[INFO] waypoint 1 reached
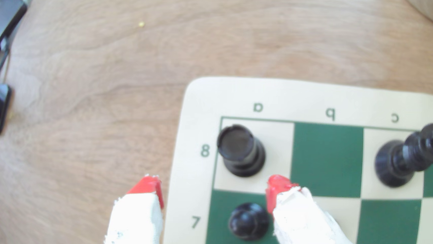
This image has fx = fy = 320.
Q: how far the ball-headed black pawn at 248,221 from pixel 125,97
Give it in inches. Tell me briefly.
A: Somewhere around 4.1 inches.
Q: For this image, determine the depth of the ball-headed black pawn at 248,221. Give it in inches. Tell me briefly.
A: It's 5.0 inches away.
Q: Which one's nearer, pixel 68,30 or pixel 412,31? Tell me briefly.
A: Pixel 412,31 sits closer.
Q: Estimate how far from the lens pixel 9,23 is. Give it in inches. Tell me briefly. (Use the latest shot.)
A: Approximately 9.4 inches.
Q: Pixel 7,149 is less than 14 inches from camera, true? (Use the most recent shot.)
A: Yes.
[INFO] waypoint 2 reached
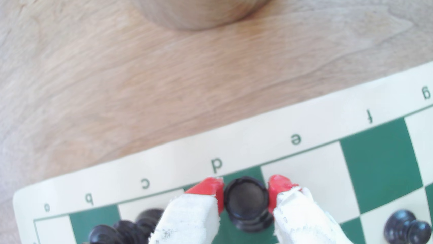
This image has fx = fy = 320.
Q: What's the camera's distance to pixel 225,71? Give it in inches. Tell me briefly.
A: I'd say 6.0 inches.
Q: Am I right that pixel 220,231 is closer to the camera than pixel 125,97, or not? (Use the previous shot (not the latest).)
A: Yes.
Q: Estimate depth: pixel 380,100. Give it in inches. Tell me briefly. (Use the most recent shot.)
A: It's about 5.2 inches away.
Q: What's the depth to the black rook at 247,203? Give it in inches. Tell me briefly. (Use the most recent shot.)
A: Its depth is about 4.6 inches.
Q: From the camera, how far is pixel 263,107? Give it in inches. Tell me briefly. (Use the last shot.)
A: It's about 5.7 inches away.
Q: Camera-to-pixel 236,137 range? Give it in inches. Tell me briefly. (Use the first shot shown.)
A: Around 5.1 inches.
